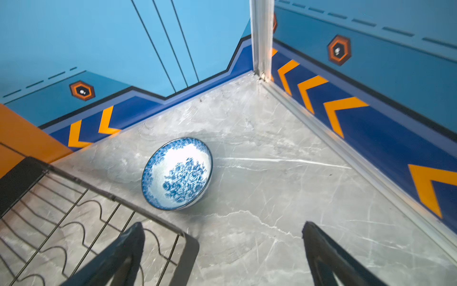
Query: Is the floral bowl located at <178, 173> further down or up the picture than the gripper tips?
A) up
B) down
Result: A
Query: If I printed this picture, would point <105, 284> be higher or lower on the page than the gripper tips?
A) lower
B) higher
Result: A
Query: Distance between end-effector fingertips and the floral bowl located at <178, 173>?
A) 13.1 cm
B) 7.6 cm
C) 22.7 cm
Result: C
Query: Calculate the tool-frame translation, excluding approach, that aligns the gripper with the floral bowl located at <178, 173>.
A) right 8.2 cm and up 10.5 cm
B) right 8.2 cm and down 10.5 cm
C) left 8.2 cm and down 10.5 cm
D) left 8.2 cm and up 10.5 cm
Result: C
